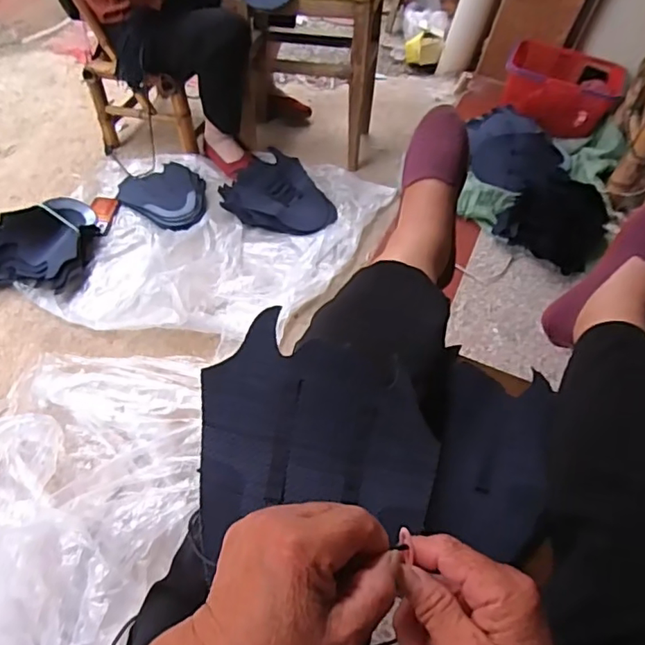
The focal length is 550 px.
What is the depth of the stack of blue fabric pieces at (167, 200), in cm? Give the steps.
Endpoints: (117, 197), (206, 197)
True size ≈ 24.4 cm
Apparent size = 206 - 117 = 89 px
Depth = focal length · true size / apparent size = 550 · 24.4 / 89 = 150.8 cm
